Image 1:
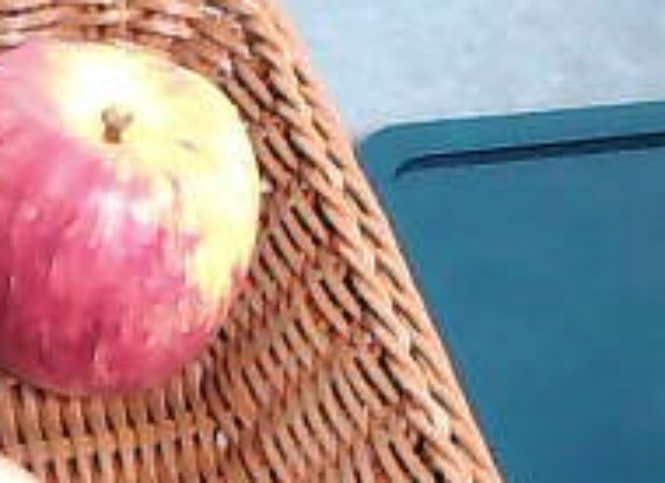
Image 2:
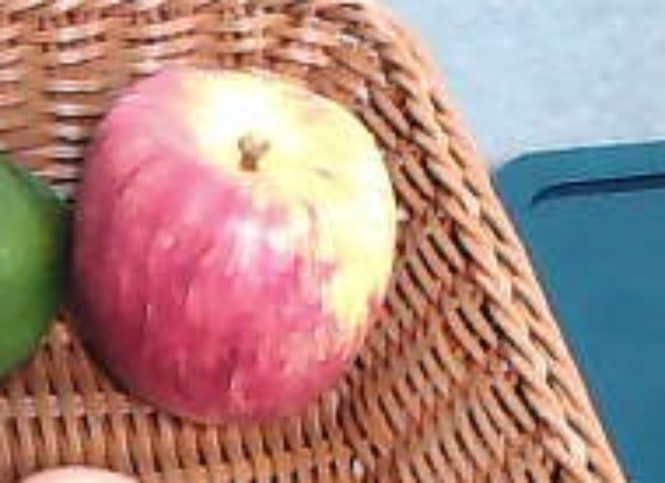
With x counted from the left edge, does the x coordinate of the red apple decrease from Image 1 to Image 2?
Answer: No
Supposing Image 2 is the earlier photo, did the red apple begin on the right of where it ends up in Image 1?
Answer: Yes
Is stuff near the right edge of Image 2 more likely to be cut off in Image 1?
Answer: No
